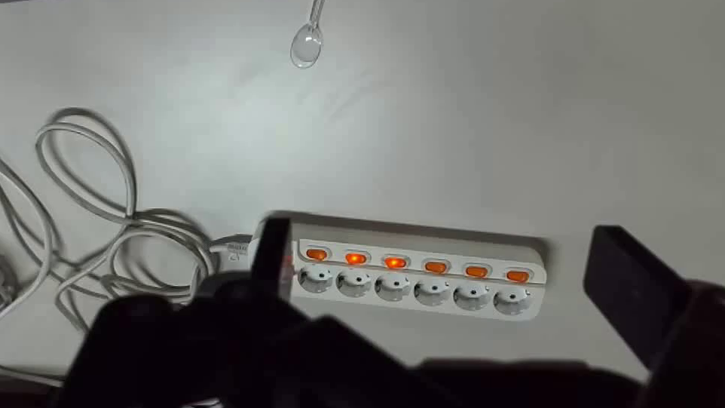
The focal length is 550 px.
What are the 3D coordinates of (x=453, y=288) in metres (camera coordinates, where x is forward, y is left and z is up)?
(0.602, -0.097, -0.090)

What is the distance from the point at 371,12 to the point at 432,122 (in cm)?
12.1

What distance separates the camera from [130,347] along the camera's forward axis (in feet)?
0.314

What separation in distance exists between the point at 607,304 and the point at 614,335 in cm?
56.9

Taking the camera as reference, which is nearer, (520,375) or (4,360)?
(520,375)

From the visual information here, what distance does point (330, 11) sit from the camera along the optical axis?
491 millimetres

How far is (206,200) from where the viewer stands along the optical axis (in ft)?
2.003

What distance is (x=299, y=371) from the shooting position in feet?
0.295

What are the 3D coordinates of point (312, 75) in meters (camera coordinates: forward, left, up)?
(0.524, 0.048, 0.123)

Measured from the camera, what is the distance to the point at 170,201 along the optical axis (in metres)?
0.616

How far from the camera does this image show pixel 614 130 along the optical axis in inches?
20.87

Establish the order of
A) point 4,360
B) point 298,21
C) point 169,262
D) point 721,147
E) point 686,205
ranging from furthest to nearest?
point 4,360
point 169,262
point 686,205
point 721,147
point 298,21

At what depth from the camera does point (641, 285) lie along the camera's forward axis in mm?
137

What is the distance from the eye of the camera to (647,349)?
0.449 ft

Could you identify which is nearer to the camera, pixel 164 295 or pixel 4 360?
pixel 164 295

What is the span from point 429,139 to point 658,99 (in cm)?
20.8

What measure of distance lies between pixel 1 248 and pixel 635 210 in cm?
73.1

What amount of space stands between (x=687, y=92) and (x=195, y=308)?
523 mm

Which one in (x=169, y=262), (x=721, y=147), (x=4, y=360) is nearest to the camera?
(x=721, y=147)

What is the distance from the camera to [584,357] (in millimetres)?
683

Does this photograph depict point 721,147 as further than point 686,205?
No

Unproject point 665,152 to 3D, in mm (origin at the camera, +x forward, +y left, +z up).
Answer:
(538, -287, 49)

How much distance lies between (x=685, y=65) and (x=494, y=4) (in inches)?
6.97
